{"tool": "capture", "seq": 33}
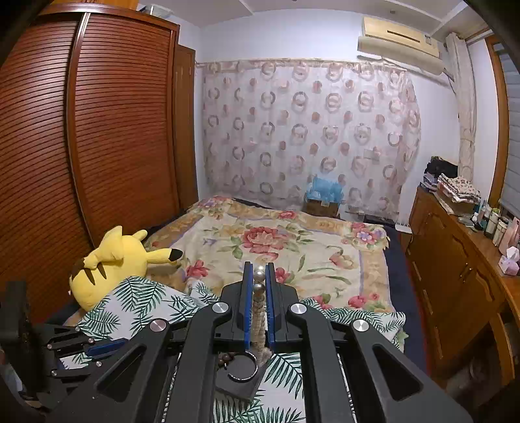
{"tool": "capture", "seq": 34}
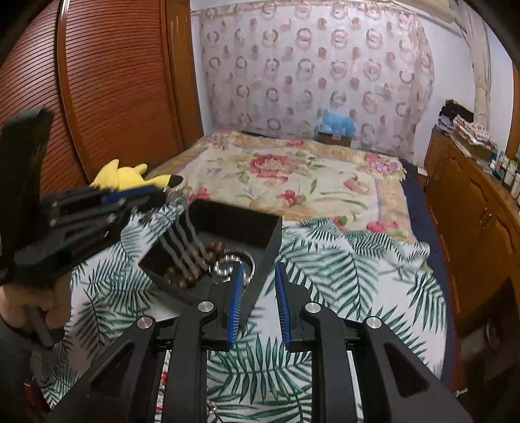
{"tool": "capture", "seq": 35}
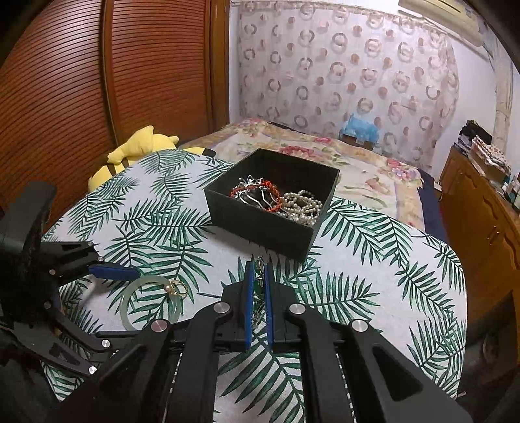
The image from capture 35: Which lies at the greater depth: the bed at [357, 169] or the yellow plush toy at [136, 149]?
bed
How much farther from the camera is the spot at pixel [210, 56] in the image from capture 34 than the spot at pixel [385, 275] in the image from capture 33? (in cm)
71.6
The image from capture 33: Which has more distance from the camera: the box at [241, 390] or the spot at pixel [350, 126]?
spot at pixel [350, 126]
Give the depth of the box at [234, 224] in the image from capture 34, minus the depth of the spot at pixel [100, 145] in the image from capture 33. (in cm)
-43.6
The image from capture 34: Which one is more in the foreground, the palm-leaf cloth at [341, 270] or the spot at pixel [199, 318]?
spot at pixel [199, 318]
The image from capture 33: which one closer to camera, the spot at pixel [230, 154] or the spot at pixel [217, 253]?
spot at pixel [217, 253]
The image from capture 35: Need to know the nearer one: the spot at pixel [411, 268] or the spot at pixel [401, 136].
spot at pixel [411, 268]
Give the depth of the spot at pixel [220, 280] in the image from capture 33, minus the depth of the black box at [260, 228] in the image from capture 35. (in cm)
62.3
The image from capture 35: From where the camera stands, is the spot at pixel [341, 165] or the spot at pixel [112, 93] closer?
spot at pixel [112, 93]
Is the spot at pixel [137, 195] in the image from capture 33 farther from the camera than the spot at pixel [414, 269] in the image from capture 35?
Yes.
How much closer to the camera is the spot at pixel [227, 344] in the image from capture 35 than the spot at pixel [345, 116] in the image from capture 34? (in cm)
152.0
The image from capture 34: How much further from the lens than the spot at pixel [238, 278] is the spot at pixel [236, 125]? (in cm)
196.8
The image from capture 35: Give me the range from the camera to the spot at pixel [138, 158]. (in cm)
62.8
